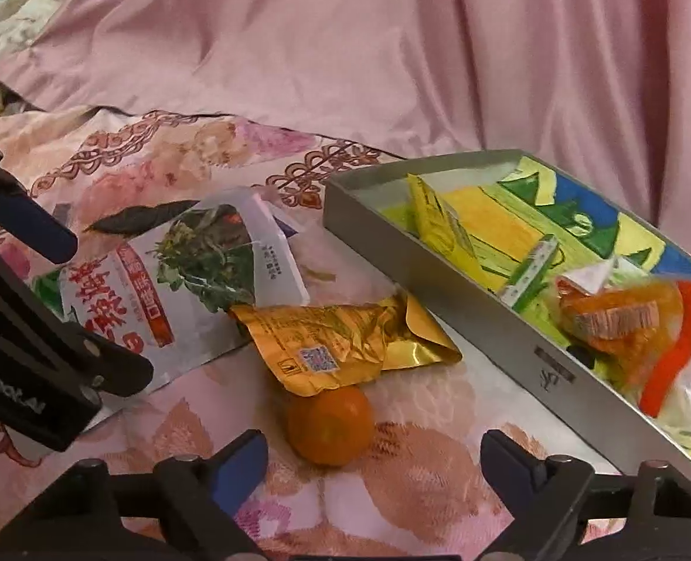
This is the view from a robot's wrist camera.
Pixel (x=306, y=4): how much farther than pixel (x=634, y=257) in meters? around 0.150 m
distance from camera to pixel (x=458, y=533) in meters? around 0.138 m
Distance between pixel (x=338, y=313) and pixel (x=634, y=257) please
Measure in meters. around 0.294 m
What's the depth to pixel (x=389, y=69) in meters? around 0.496 m
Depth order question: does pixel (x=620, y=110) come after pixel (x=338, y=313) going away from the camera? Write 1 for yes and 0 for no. 1
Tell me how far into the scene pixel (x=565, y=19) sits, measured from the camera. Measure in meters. around 0.374 m
